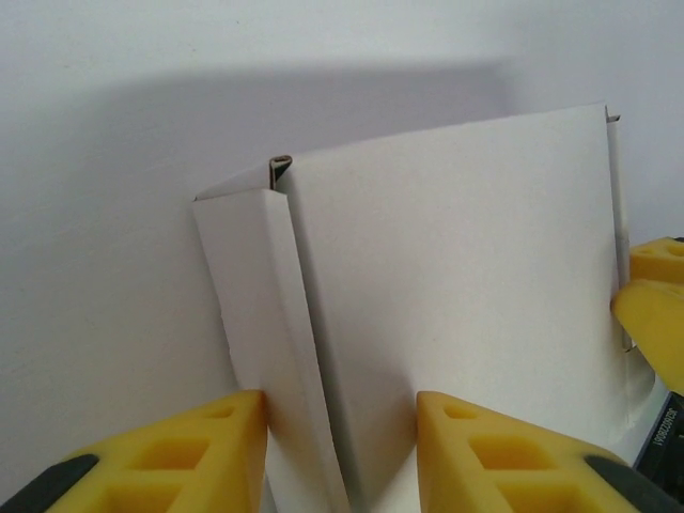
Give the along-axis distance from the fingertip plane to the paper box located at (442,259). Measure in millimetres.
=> 21
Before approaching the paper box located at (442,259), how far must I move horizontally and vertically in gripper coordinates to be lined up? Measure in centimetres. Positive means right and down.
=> (2.2, -2.8)
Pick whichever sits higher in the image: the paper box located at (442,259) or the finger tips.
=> the paper box located at (442,259)
